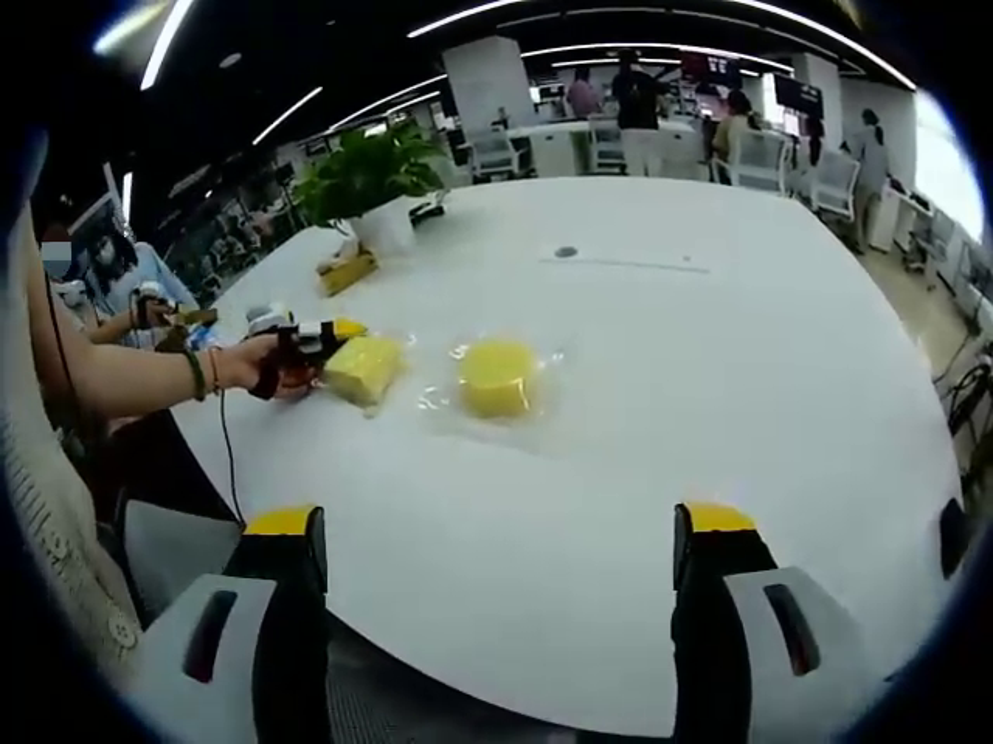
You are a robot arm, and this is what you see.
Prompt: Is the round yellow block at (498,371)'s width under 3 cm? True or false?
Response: false

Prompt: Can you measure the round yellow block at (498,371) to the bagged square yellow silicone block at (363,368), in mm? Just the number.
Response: 171

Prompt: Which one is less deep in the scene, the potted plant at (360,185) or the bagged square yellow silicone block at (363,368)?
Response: bagged square yellow silicone block

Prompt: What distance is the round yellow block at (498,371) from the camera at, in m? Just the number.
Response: 0.319

